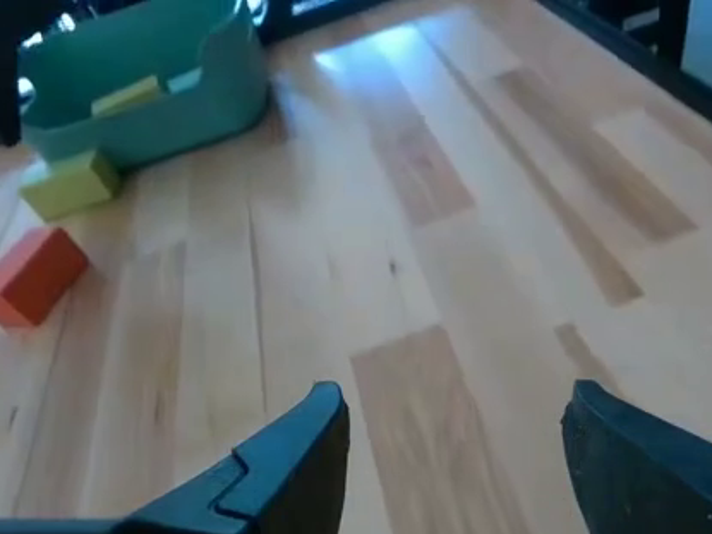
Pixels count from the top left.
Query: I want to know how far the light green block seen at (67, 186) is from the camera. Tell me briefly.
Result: 41.6 cm from the camera.
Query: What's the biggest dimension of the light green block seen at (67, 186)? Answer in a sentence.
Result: That's around 7.0 cm.
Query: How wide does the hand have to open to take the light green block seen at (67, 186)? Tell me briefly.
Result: The light green block seen at (67, 186): about 3.8 cm.
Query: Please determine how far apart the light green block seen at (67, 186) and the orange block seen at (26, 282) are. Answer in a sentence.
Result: I'd say 11.3 cm.
